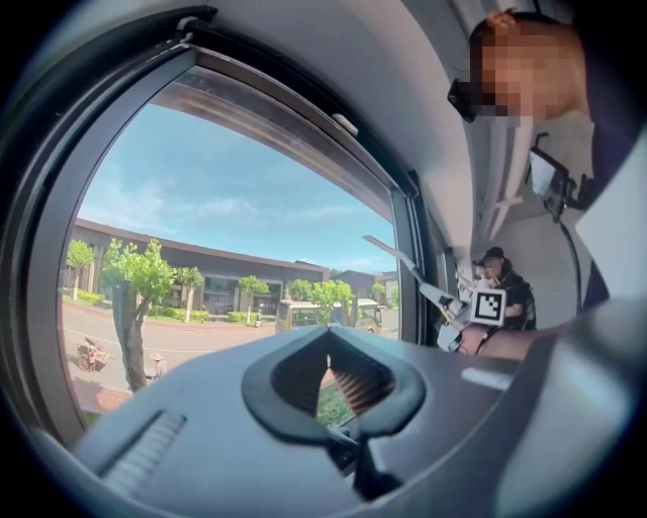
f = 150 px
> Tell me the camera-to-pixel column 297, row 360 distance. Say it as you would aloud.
three inches
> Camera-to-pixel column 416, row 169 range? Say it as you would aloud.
twenty-one inches
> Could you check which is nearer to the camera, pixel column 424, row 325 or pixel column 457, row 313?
pixel column 457, row 313
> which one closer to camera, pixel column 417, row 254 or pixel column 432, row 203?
pixel column 417, row 254
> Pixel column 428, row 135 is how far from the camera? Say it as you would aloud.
fourteen inches
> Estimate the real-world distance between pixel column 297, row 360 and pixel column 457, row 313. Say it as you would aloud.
twelve inches
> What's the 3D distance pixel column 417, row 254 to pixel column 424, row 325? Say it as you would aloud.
ten inches
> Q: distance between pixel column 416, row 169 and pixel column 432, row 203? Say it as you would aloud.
thirteen inches
